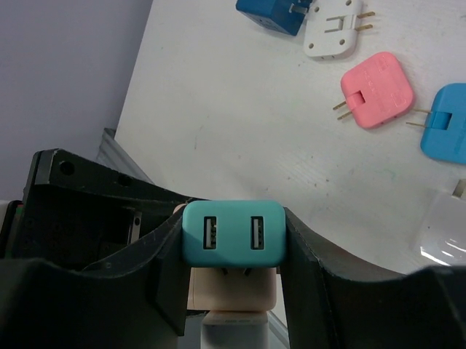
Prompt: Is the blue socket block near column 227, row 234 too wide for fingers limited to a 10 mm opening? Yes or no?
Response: Yes

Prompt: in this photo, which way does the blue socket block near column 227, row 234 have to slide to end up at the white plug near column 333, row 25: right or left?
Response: right

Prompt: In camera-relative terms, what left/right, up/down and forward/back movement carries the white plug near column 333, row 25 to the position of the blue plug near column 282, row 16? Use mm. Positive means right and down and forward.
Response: (-53, -18, +15)

